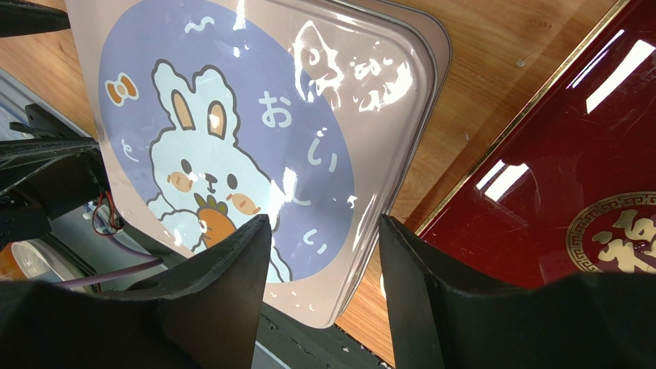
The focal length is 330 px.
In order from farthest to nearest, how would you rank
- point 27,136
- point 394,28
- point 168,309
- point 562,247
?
point 27,136, point 562,247, point 394,28, point 168,309

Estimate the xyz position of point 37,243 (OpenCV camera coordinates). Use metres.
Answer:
(-0.461, 0.097, 0.526)

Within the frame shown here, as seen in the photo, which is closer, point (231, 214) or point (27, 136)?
point (231, 214)

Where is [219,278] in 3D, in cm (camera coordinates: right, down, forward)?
(-2.5, 2.3, 8.0)

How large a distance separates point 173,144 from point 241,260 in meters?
0.11

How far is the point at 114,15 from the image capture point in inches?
6.10

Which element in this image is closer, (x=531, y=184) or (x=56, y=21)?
(x=531, y=184)

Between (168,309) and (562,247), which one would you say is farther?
(562,247)

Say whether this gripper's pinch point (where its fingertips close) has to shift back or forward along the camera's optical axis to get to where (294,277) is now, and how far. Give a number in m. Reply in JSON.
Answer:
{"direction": "forward", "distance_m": 0.043}

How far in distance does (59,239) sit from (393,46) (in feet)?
2.19

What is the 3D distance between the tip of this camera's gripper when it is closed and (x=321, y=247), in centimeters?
2.7

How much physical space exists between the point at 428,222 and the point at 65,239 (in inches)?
24.21

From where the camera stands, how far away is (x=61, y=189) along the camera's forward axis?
33.3cm

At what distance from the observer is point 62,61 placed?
31.5cm

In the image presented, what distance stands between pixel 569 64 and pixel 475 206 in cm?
7.9

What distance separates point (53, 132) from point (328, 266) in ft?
1.26

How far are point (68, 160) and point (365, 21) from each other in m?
0.37

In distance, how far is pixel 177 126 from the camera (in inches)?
6.90

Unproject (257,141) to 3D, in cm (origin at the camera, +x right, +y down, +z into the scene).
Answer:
(-3.1, -1.9, 15.5)

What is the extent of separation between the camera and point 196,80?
0.501 feet

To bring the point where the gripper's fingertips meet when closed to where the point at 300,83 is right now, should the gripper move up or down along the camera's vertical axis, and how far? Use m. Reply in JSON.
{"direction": "up", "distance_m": 0.056}

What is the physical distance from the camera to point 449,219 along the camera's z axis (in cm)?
19.1

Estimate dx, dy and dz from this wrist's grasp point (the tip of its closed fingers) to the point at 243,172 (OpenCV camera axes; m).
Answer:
(-0.041, -0.023, 0.021)

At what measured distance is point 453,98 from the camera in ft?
0.53

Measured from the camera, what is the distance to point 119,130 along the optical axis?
0.654 feet

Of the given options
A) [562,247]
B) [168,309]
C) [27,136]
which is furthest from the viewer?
[27,136]

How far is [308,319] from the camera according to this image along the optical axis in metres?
0.21
